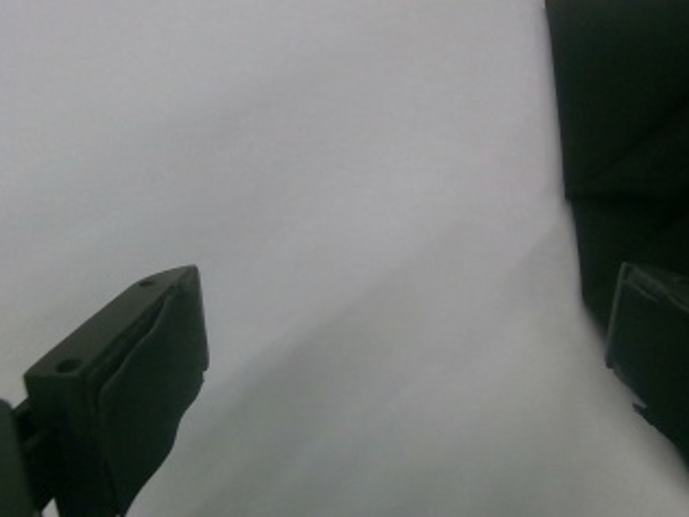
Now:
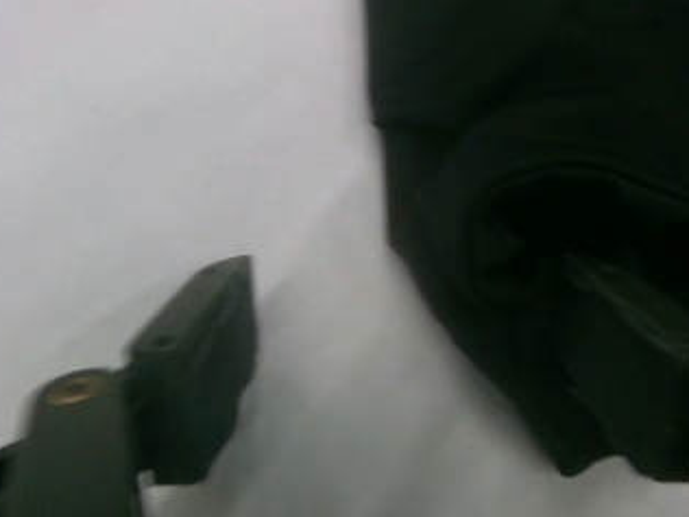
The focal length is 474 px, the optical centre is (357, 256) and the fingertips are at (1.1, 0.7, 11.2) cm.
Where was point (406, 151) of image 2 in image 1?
[600, 223]
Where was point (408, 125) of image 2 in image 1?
[601, 202]
